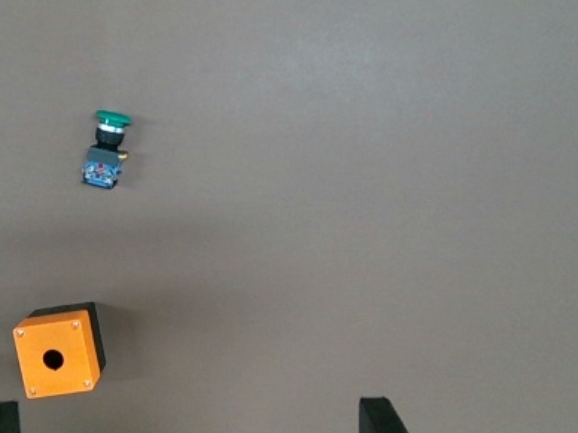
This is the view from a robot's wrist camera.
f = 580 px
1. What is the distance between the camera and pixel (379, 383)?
67.8 cm
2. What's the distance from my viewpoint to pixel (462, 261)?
66.3 cm
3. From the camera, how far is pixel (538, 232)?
66.6 cm
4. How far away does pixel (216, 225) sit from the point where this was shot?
63.3 cm
